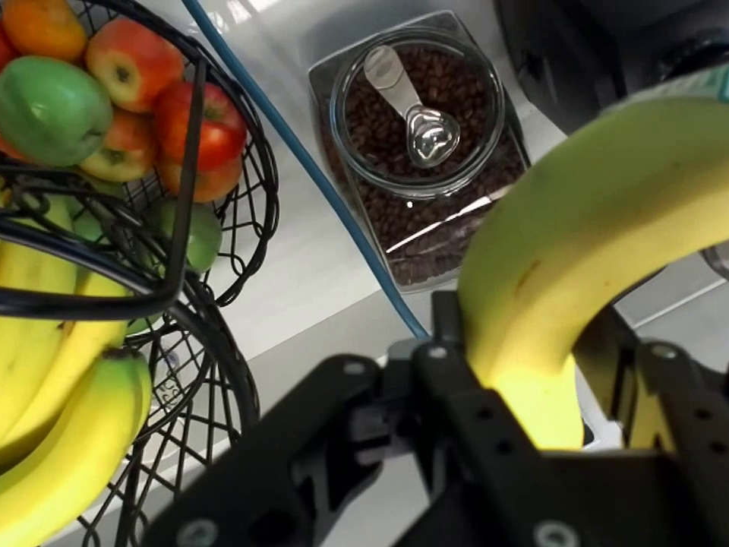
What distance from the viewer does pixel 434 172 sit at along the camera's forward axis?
454 millimetres

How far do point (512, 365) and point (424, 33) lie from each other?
31.0 centimetres

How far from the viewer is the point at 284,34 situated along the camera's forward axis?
482 millimetres

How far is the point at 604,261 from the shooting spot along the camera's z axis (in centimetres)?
12.8

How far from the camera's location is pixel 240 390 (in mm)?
252

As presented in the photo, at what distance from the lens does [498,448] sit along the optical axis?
0.288 ft

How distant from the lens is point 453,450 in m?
0.090

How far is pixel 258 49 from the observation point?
48.5 centimetres

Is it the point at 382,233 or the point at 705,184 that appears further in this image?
the point at 382,233

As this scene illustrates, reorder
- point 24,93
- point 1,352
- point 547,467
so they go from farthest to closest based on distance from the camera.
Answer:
point 24,93
point 1,352
point 547,467

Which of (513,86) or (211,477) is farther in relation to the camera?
(513,86)

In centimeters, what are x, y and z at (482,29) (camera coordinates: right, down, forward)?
(10.9, -22.5, 50.7)

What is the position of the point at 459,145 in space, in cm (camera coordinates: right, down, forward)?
(7.7, -10.3, 44.5)

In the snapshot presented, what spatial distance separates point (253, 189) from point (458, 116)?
19.3 centimetres

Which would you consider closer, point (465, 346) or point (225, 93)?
point (465, 346)

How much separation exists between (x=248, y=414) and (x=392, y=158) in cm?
26.5

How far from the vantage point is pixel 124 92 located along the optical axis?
16.59 inches

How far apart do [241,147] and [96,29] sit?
138mm

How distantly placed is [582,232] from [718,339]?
1.920 feet

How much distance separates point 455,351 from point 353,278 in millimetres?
521

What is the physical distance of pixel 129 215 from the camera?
274mm

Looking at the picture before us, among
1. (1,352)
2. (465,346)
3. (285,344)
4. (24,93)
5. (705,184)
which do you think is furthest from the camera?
(285,344)

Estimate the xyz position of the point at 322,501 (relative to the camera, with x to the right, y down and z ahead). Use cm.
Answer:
(-0.8, 4.3, 10.7)
